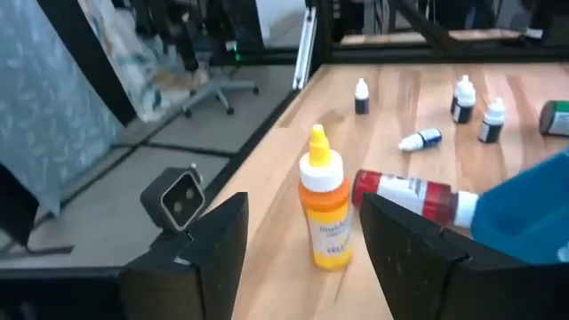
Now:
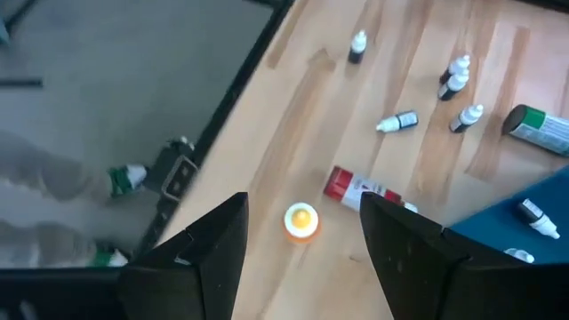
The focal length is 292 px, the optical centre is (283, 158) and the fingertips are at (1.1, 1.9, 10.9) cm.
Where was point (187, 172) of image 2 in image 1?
[192, 194]
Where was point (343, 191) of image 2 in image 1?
[374, 188]
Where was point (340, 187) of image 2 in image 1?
[369, 186]
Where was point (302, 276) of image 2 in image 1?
[339, 311]
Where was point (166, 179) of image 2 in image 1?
[163, 189]
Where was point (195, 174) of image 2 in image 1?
[203, 206]
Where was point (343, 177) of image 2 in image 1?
[370, 177]
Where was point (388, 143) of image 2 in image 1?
[417, 160]
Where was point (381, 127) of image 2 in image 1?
[404, 146]
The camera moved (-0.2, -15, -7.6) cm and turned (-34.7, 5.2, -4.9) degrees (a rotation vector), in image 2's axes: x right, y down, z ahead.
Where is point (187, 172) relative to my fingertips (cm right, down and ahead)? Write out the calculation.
Match in image 1: (192, 194)
Lens distortion: small
Corrected for the turn = (192, 194) rotated by (34.7, -5.2, 4.9) degrees = (152, -9)
Parallax in y = -9 − 172 = -181 px
Pixels from centre = -9 − 158 = -167 px
Depth = (focal length × move down − pixels from centre × move ahead) / parallax = (292 × (-15) − (-167) × (-7.6)) / (-181) = (-4380 − 1269.2) / (-181) = -5649.2 / (-181) = 31.2 cm
Right of the camera = (x − centre x) × depth / focal length = (187 − 283) × 31.2 / 292 = -10.3 cm
Down from the camera = (y − centre y) × depth / focal length = (172 − 158) × 31.2 / 292 = 1.5 cm
From the fingertips = (right, down, depth) − fingertips = (-10.3, 1.5, 31.2) − (1.1, 1.9, 10.9) = (-11.4, -0.4, 20.3) cm
Between the fingers? no
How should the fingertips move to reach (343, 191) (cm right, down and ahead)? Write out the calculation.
Match in image 1: (374, 188)
Lens distortion: small
Corrected for the turn = (374, 188) rotated by (34.7, -5.2, 4.9) degrees = (359, 7)
Parallax in y = 7 − 191 = -184 px
Pixels from centre = 7 − 158 = -151 px
Depth = (focal length × move down − pixels from centre × move ahead) / parallax = (292 × (-15) − (-151) × (-7.6)) / (-184) = (-4380 − 1147.6) / (-184) = -5527.6 / (-184) = 30.0 cm
Right of the camera = (x − centre x) × depth / focal length = (343 − 283) × 30.0 / 292 = 6.2 cm
Down from the camera = (y − centre y) × depth / focal length = (191 − 158) × 30.0 / 292 = 3.4 cm
From the fingertips = (right, down, depth) − fingertips = (6.2, 3.4, 30.0) − (1.1, 1.9, 10.9) = (5.1, 1.5, 19.1) cm
Between the fingers? no
